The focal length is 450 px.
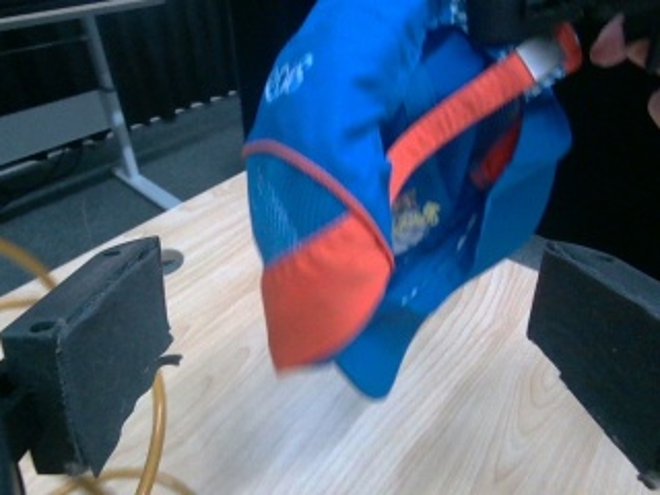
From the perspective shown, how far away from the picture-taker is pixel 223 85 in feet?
8.171

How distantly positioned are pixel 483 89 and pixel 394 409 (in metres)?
0.263

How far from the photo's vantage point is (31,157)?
187.8 cm

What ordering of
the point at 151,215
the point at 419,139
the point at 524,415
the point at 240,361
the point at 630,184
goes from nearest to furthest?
the point at 419,139, the point at 524,415, the point at 240,361, the point at 630,184, the point at 151,215

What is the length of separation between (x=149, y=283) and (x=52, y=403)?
30mm

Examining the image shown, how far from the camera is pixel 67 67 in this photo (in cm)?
173.7

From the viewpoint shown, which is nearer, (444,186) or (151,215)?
(444,186)

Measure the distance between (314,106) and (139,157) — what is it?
2.075m

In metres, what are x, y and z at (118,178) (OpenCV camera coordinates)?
(-0.897, -0.293, 1.841)

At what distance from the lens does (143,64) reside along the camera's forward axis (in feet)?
6.768

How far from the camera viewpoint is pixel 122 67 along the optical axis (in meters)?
1.993

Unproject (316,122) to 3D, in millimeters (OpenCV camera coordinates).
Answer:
(-4, -39, 138)

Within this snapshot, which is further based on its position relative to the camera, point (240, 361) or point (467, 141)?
point (240, 361)

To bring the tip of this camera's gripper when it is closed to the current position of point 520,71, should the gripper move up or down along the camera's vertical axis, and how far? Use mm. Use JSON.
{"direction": "up", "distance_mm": 76}

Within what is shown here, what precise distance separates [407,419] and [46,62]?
77.00 inches

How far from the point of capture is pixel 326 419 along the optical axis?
1.149 ft

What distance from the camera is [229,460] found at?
321 mm

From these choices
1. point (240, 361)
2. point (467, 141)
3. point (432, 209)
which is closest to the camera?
point (467, 141)

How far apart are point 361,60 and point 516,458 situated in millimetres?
308

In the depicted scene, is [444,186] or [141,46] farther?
[141,46]

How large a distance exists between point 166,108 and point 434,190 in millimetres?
2336

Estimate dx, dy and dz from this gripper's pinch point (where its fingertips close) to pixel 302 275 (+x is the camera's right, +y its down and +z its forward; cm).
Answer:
(-1.3, 0.2, 3.1)

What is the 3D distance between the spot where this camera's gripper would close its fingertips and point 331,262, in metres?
0.029

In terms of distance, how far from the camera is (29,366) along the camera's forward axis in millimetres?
60

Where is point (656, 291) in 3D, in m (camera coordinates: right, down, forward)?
(0.053, 0.007, 0.075)

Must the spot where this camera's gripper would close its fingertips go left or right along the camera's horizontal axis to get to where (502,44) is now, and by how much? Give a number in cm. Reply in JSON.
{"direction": "right", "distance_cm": 6.2}

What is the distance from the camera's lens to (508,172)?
0.219 meters
